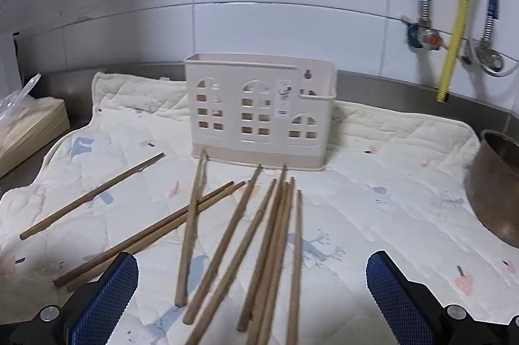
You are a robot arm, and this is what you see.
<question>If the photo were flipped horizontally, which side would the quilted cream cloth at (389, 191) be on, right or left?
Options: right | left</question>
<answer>left</answer>
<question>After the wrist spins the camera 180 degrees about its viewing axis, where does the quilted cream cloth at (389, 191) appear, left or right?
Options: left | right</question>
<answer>left</answer>
